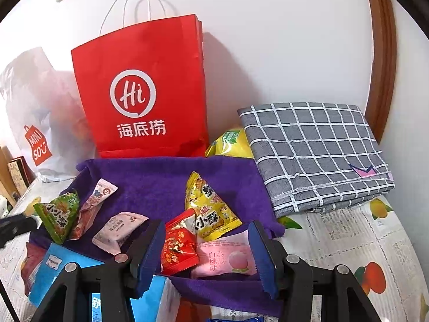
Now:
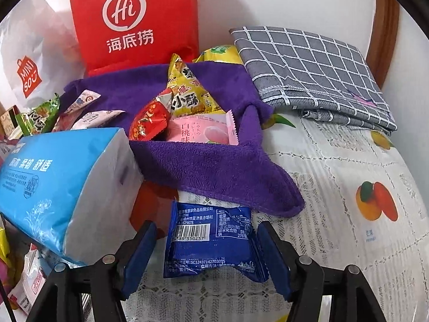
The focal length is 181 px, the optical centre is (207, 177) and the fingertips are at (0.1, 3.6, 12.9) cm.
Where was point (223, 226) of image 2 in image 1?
out of view
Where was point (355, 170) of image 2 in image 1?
[351, 259]
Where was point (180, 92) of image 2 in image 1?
[202, 213]
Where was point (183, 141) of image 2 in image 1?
[212, 273]
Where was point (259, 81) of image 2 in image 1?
[271, 186]
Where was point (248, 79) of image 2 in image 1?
[261, 184]
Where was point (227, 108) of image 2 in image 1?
[243, 218]
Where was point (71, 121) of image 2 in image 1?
[92, 215]
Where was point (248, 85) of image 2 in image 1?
[262, 195]
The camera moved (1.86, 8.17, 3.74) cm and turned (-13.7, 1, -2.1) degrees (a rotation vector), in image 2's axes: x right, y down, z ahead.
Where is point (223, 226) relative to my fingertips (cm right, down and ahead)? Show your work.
Same point in image 1: out of view, so can't triangulate
Estimated depth ≈ 10.6 cm
Right of the camera = (x − centre x) × depth / focal length = (223 − 207) × 10.6 / 181 = 0.9 cm
Down from the camera = (y − centre y) × depth / focal length = (226 − 177) × 10.6 / 181 = 2.9 cm
Offset = (right, down, depth) − fingertips = (0.9, 2.9, 10.6) − (0.1, 3.6, 12.9) = (0.8, -0.7, -2.3) cm
Between the fingers? maybe
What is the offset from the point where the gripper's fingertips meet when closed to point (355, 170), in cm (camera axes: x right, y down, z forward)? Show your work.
Same point in image 1: (351, 259)
Lens distortion: too large to triangulate
Estimated depth ≈ 15.4 cm
Right of the camera ≈ 16.9 cm
Down from the camera ≈ -0.8 cm
Offset = (right, down, depth) − fingertips = (16.9, -0.8, 15.4) − (0.1, 3.6, 12.9) = (16.8, -4.4, 2.5) cm
Between the fingers? no
